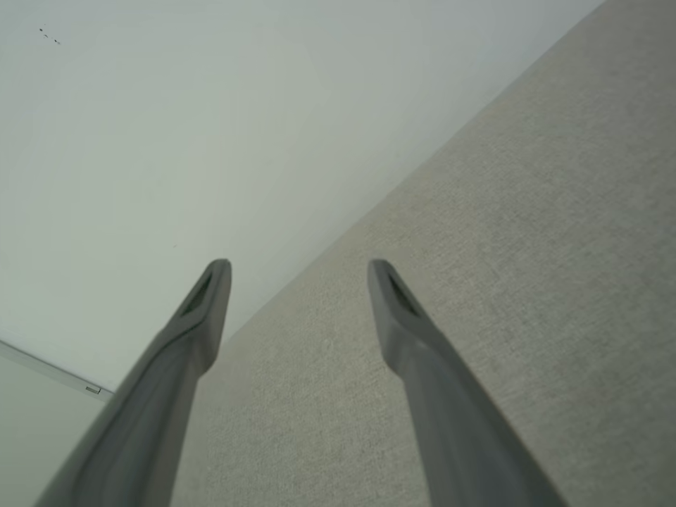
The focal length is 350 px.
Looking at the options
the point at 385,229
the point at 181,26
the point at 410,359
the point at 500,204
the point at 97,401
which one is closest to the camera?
the point at 410,359

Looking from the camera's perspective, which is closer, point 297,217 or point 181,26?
point 181,26

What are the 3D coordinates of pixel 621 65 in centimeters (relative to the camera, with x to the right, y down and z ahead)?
(22.2, -14.8, 28.4)

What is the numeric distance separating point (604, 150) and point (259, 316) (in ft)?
1.48

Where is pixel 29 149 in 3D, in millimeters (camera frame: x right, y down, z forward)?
(-562, -191, 550)

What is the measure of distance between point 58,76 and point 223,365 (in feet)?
1.76

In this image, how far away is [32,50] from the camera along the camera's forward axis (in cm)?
46.8

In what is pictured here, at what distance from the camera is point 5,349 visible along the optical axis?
772 mm

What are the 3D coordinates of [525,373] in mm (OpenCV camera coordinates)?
(101, 65, 198)

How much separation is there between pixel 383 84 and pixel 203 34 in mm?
283

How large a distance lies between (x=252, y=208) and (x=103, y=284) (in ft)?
1.32

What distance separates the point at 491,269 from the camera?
0.831 feet

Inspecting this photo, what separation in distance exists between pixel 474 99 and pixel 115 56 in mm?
569

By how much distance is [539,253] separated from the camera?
0.23 m

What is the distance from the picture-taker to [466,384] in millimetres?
71

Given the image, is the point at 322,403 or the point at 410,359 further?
the point at 322,403

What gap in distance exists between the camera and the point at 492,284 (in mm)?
245

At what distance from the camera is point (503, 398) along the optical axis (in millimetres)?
198

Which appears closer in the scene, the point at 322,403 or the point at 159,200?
the point at 322,403

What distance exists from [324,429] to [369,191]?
1.458ft

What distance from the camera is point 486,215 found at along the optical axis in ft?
0.95

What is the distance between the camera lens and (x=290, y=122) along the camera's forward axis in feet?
1.84

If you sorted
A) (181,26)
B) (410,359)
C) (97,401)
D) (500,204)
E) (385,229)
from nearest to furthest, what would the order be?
(410,359) → (500,204) → (385,229) → (181,26) → (97,401)
